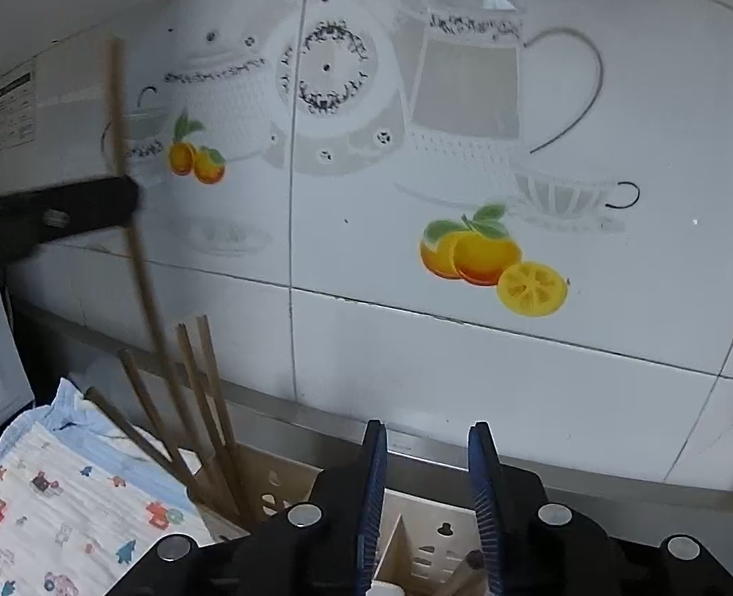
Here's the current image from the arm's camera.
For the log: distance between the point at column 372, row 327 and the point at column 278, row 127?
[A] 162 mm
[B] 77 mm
[A]
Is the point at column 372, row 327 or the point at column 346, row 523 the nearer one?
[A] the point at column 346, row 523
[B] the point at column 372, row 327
[A]
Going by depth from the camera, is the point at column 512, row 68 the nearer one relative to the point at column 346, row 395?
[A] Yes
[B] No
[A]
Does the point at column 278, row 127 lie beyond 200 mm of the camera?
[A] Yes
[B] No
[A]
